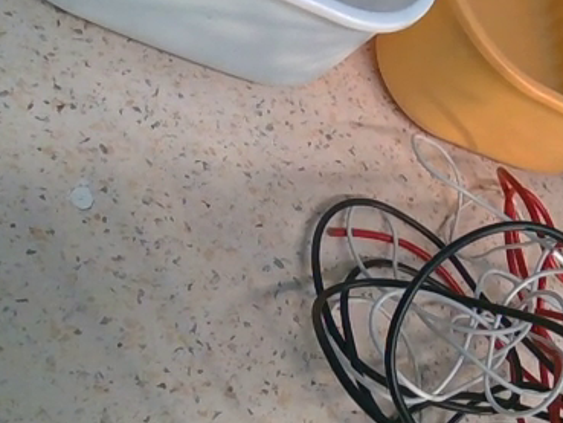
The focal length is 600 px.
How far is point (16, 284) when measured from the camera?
6.92 inches

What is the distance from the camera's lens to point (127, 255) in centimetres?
19.5

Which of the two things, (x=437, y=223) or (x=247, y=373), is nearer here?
(x=247, y=373)

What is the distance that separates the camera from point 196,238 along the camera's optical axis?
0.21 meters

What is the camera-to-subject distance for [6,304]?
17.3cm

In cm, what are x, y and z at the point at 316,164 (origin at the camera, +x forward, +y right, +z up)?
(25.1, 1.5, 1.9)

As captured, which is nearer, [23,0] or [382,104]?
[23,0]

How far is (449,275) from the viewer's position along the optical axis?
25.8cm

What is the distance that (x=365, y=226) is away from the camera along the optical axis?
0.25m

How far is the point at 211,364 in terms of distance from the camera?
195mm

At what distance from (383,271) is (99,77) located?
5.18 inches

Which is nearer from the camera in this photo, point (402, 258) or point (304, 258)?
point (304, 258)

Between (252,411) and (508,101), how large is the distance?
160 mm

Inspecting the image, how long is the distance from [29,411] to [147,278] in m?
0.05

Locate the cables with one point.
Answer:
[492,353]

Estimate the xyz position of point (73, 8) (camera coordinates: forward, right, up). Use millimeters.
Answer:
(211, -70, 68)

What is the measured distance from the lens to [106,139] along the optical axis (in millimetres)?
208

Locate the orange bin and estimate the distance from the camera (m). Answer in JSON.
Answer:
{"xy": [522, 48], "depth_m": 0.362}

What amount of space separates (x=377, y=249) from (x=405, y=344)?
0.135 ft
